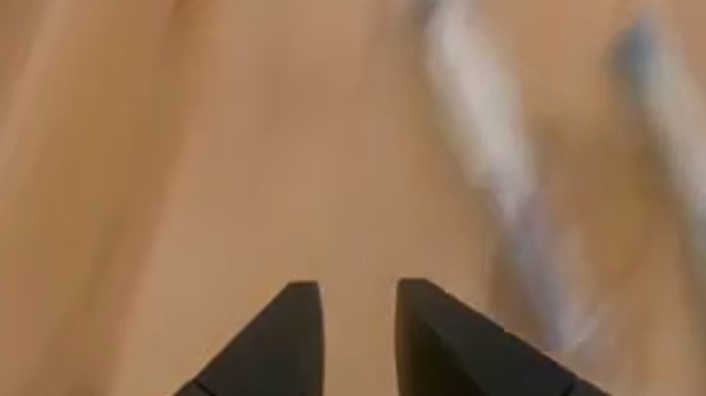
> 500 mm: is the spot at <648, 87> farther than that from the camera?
no
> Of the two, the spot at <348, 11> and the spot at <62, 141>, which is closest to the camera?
the spot at <62, 141>
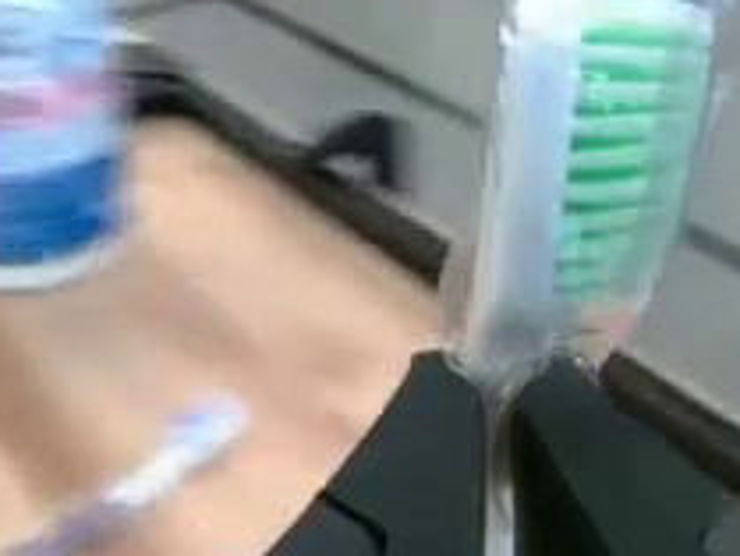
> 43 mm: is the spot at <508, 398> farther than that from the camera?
yes
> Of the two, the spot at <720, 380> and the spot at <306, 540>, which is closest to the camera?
the spot at <306, 540>
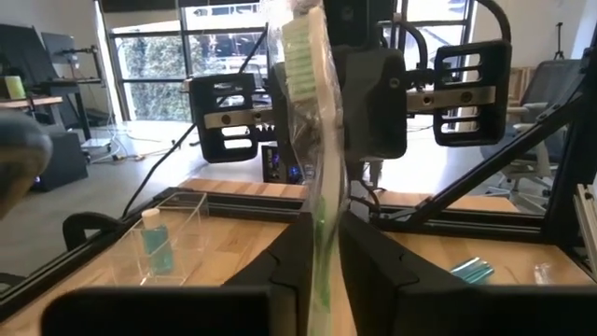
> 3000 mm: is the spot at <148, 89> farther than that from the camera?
yes
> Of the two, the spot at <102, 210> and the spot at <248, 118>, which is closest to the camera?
the spot at <248, 118>
